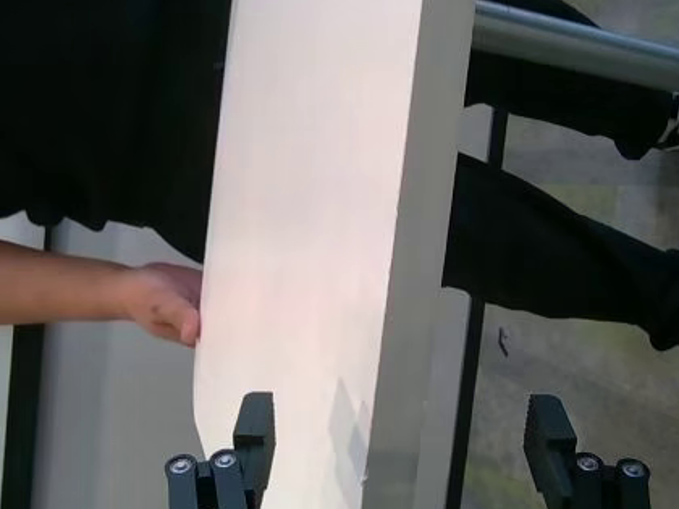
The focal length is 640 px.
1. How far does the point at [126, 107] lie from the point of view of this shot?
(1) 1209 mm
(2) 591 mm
(2)
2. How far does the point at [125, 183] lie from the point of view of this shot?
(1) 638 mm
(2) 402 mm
(1)
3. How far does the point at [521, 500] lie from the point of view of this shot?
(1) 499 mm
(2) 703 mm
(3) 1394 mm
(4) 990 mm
(3)
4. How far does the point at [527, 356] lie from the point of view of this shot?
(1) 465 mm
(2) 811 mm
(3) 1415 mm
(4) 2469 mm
(3)
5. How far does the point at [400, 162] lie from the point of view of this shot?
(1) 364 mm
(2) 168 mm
(2)
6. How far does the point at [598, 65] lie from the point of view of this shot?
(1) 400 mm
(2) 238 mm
(1)
